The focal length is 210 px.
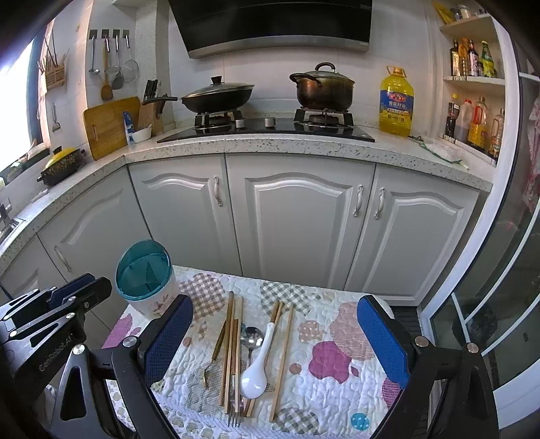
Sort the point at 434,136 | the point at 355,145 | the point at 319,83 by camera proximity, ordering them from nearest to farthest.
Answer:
the point at 355,145 < the point at 319,83 < the point at 434,136

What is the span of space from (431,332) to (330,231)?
73.3 centimetres

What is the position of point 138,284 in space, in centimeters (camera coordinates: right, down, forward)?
(-25.3, 8.4, 32.8)

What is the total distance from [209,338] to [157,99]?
37.90 inches

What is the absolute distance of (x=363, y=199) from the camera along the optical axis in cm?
58.0

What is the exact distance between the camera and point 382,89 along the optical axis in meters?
0.679

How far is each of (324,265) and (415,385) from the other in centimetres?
75.7

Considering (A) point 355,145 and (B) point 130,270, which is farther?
(A) point 355,145

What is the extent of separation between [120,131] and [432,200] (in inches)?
55.30

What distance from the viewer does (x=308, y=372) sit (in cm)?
29.2

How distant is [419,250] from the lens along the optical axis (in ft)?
2.115

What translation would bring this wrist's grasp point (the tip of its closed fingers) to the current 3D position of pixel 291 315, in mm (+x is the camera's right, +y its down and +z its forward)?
(36, 111, 254)

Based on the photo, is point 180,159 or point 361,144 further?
point 180,159

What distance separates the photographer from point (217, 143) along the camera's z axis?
535 millimetres

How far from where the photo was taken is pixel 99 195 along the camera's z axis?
1.776 feet

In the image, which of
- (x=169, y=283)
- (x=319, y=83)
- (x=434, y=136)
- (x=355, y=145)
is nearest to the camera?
(x=169, y=283)

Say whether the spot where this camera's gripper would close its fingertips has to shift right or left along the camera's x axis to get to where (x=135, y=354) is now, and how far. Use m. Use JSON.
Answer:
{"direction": "left", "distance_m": 0.057}

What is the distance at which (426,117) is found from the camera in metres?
0.734

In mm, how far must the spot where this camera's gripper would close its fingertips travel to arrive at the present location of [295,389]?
250

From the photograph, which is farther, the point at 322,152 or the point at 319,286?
the point at 319,286

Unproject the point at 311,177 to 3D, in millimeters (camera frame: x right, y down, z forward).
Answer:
(113, -180, 575)

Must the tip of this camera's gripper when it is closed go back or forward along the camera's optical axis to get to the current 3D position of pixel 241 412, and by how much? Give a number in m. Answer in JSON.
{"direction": "forward", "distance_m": 0.106}

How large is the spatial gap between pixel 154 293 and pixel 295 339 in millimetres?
257

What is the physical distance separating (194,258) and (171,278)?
24.13 inches

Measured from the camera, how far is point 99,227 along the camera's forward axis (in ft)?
1.852

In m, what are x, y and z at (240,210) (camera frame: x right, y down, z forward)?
(-0.110, -0.099, 0.696)

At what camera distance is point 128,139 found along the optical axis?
80.1cm
